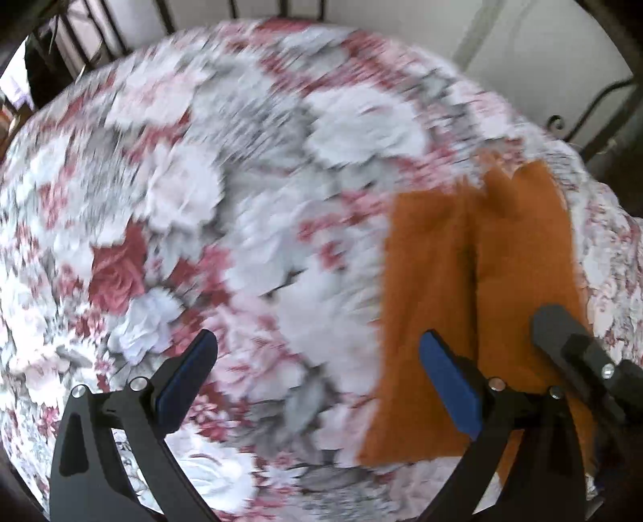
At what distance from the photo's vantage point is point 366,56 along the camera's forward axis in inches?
8.51

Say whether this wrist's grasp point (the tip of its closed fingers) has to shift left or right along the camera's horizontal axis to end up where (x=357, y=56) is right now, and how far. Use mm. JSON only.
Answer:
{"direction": "right", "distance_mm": 47}

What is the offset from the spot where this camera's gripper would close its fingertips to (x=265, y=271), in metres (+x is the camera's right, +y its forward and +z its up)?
(-0.038, 0.046, 0.031)

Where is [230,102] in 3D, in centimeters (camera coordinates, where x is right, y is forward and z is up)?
(-9.1, 20.2, 16.8)

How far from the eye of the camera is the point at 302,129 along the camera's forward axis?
203 mm

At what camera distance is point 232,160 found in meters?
0.193

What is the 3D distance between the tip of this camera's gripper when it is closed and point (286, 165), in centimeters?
14.0

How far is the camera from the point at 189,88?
209 millimetres

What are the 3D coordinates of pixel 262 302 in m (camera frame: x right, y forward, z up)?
(-0.040, 0.173, -0.026)

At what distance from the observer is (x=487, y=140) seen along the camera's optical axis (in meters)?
0.213

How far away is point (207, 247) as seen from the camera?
0.587ft

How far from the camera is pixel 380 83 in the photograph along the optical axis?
0.212 metres

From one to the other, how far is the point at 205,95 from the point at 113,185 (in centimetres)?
13.9

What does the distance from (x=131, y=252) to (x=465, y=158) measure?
0.338 m

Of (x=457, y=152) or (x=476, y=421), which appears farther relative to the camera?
(x=457, y=152)

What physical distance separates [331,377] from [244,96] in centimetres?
27.2

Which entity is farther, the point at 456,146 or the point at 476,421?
the point at 456,146

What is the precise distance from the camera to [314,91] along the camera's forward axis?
8.18 inches

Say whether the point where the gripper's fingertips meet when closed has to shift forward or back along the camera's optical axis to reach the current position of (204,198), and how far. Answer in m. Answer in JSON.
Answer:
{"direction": "forward", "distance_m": 0.054}

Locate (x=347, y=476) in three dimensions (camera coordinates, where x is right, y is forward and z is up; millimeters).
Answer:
(24, 150, -176)

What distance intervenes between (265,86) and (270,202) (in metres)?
0.142

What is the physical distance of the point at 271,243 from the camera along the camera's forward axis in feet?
0.595

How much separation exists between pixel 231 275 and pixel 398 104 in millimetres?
235

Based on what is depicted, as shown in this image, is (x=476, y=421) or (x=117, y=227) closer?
(x=476, y=421)

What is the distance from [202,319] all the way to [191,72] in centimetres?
31.0
